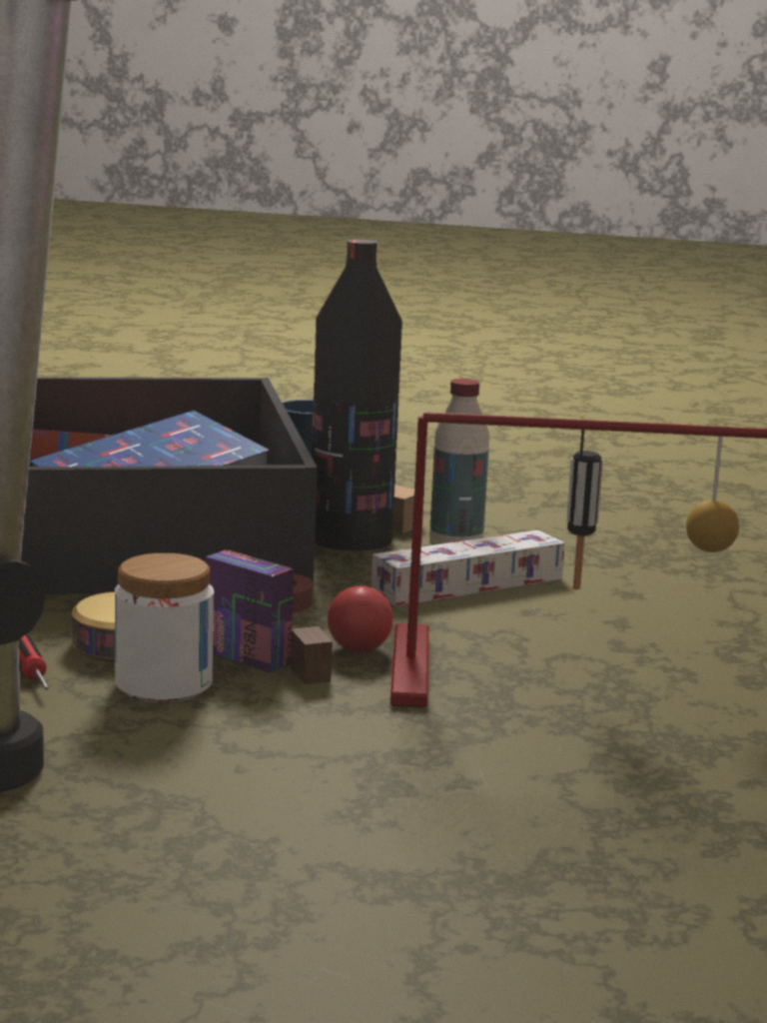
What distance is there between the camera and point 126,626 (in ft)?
4.164

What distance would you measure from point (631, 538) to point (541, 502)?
0.156 meters

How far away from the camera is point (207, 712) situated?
1.270m

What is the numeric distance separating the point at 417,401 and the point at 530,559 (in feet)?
2.655

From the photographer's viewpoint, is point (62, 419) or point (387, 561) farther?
point (62, 419)

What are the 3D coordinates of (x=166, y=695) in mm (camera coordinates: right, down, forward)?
(-170, 144, 1276)

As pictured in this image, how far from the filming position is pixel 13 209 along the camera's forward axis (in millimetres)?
1044

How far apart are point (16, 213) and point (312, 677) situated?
0.470 m

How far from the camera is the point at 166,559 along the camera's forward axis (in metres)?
1.301

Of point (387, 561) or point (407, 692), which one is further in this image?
point (387, 561)

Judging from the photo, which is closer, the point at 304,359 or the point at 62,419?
the point at 62,419

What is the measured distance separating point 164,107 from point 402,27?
28.17 inches

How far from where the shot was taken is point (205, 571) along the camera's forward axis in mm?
1278

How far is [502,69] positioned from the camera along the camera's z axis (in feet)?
14.398

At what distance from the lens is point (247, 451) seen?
1654 mm

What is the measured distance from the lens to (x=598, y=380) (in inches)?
100.97

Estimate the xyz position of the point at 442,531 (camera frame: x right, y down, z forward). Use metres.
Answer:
(0.062, 0.021, 1.692)
